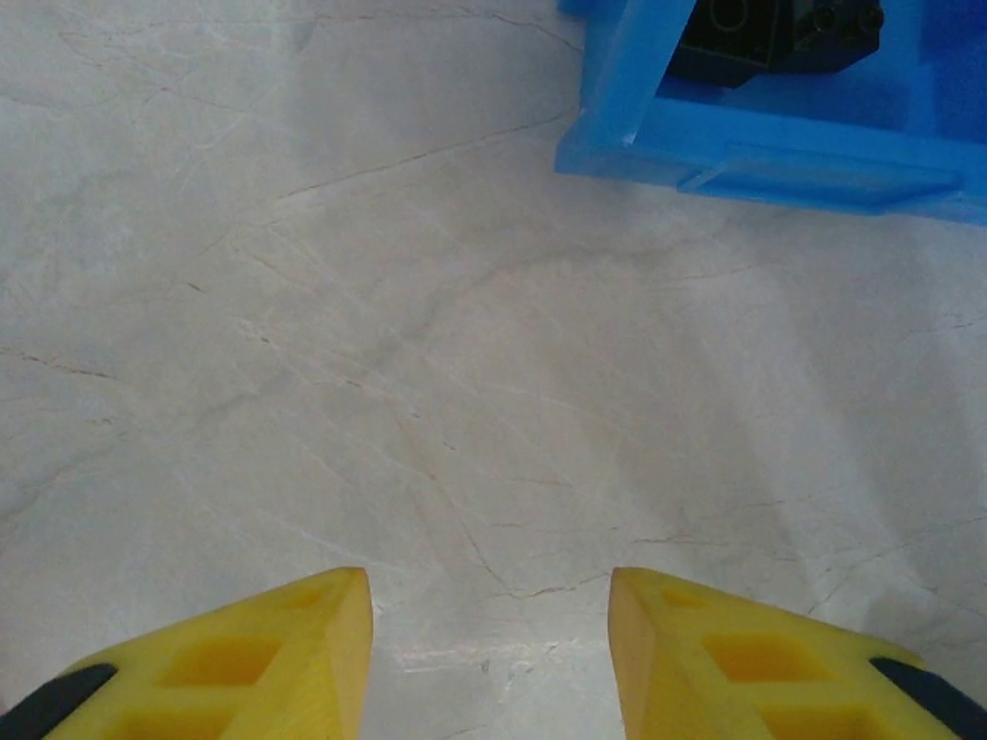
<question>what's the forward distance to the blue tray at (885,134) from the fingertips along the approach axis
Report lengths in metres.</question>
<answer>0.111</answer>
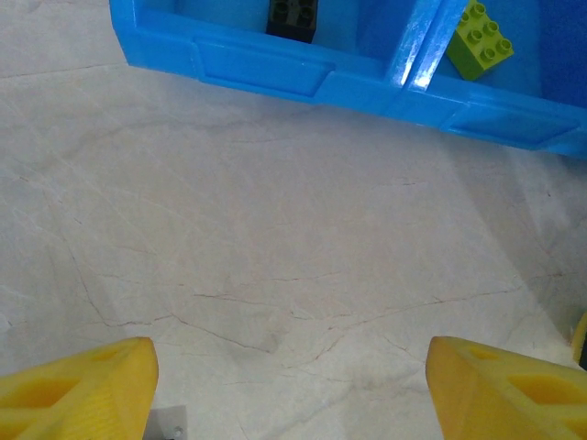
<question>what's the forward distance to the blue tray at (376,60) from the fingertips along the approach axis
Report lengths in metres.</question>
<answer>0.144</answer>
